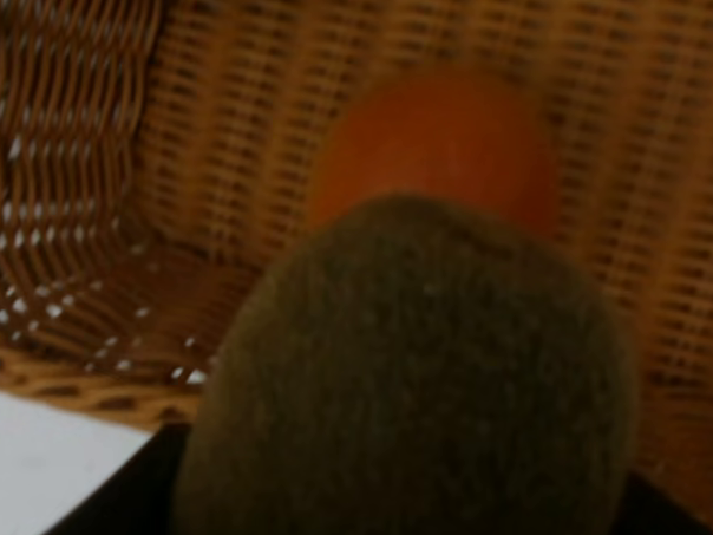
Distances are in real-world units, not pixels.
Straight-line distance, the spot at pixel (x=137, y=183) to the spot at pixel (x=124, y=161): 0.8 centimeters.
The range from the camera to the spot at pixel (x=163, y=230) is 22.9 centimeters.
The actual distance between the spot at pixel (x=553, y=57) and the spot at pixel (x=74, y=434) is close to 19.9 centimeters.
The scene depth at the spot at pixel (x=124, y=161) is 22.3 centimeters.
